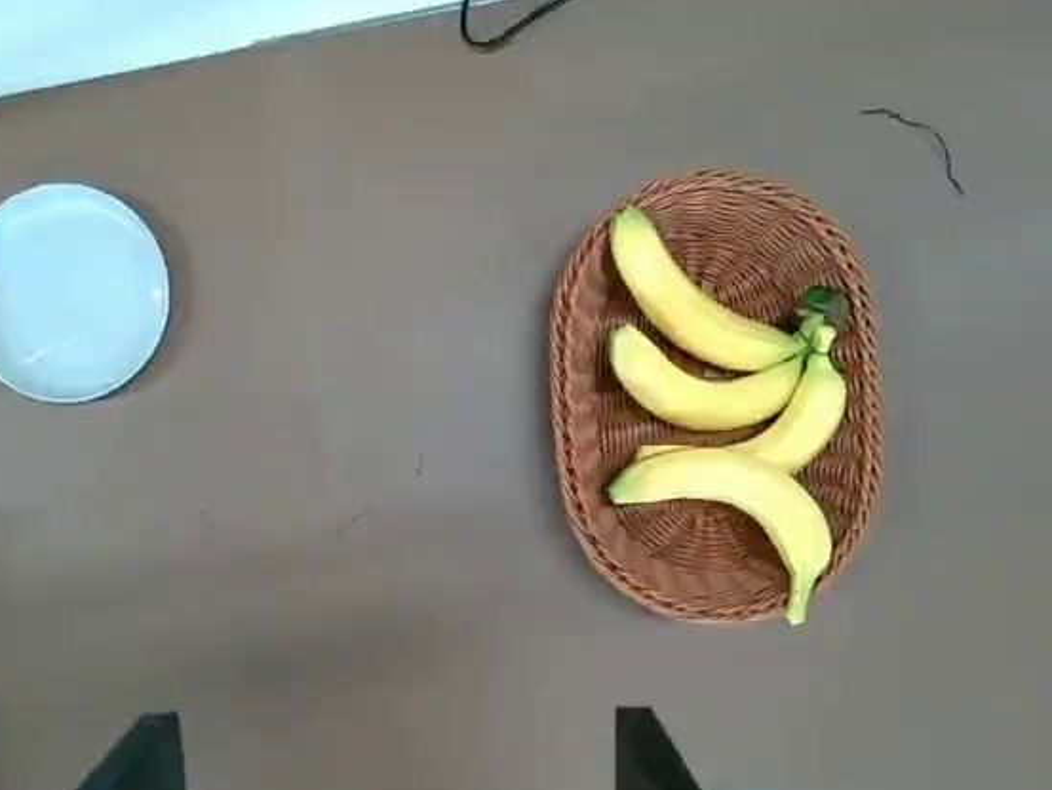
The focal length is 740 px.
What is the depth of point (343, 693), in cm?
64.9
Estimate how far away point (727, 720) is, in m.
0.64
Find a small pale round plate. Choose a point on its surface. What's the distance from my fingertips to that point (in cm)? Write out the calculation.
Where the fingertips would meet: at (405, 714), depth ≈ 15.6 cm
Small pale round plate: at (65, 276), depth ≈ 64.2 cm
Ahead = object depth − fingertip depth = 64.2 − 15.6 = 48.6 cm
Right of the fingertips ≈ -32.5 cm
Down from the fingertips ≈ -21.2 cm
Distance = √(ahead² + right² + down²) = √(48.6² + (-32.5)² + (-21.2)²) = 62.2 cm
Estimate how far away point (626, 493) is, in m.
0.57
